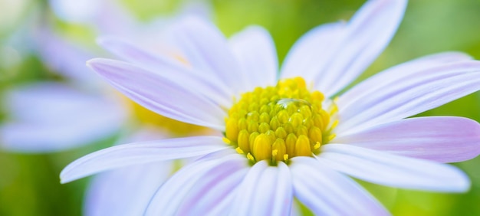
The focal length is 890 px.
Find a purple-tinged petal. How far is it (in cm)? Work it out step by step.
Pixel: (141, 154)
Edges: (60, 174), (221, 140)
Size in pixels = √((221 - 60)² + (174 - 140)²) = 165 px
Real size ≈ 1.5 cm
Distance from the camera = focal length × real size / size in pixels = 890 × 1.5 / 165 = 8.1 cm
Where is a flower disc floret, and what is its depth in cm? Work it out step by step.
Pixel: (279, 122)
Edges: (225, 131), (334, 112)
Size in pixels = √((334 - 225)² + (131 - 112)²) = 111 px
Real size ≈ 1.2 cm
Distance from the camera = focal length × real size / size in pixels = 890 × 1.2 / 111 = 9.6 cm
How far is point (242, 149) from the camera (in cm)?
9.2
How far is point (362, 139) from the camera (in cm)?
8.7
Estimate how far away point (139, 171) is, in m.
0.121
